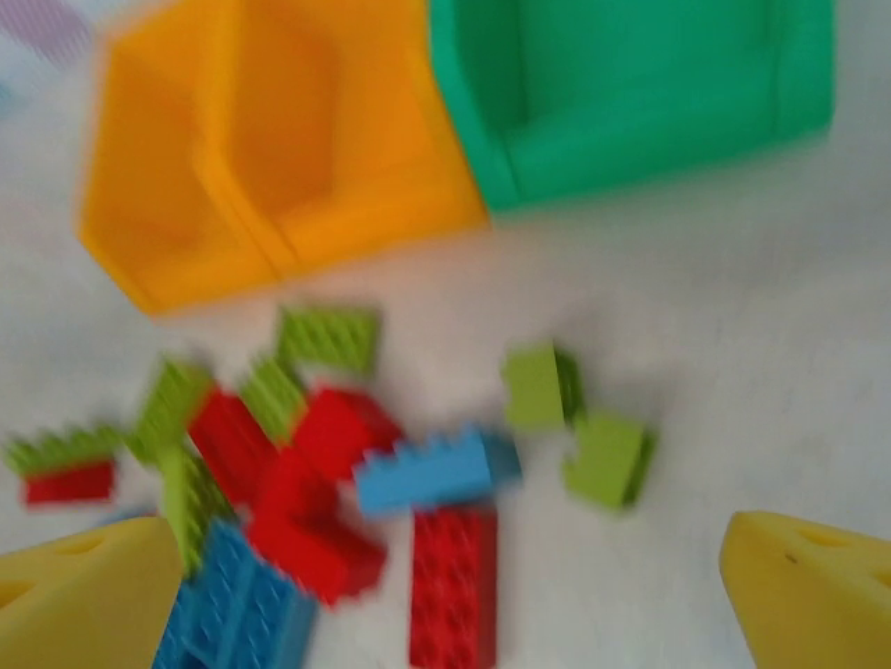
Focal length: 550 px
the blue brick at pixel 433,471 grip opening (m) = 0.026
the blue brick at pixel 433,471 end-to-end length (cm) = 7.0
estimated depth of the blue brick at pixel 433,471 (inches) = 8.5
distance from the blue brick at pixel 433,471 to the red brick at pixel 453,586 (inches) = 1.8
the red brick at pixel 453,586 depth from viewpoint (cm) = 21.5
